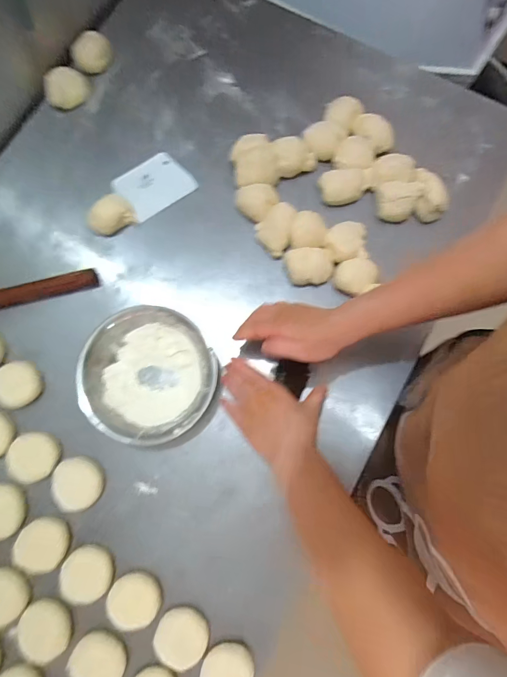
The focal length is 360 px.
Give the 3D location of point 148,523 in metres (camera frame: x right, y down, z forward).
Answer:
(-0.150, 0.266, 0.523)

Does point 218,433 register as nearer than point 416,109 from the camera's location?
Yes

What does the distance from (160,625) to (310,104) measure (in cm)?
83.8

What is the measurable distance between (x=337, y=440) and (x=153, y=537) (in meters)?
0.30

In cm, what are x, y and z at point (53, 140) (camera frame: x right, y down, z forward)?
(-36.9, -36.5, 67.4)

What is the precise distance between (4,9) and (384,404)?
856 millimetres

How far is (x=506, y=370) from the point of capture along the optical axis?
0.25 metres

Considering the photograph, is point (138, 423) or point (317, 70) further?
point (317, 70)

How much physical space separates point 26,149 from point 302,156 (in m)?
0.50

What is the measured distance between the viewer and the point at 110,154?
69.6 centimetres

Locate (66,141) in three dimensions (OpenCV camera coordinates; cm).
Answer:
(-34.7, -36.5, 67.8)

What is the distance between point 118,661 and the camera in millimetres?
478

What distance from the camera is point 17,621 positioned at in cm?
49.5

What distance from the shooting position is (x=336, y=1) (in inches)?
30.65

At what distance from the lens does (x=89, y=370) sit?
531mm

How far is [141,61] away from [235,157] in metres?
0.31

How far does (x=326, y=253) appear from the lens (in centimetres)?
56.9

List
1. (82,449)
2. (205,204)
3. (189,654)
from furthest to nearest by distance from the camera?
(205,204), (82,449), (189,654)

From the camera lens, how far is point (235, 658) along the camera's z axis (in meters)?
0.48

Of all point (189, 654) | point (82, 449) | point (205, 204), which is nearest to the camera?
point (189, 654)

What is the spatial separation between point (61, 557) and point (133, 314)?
34.7 cm

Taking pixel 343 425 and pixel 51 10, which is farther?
pixel 51 10

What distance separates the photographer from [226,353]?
0.60 meters
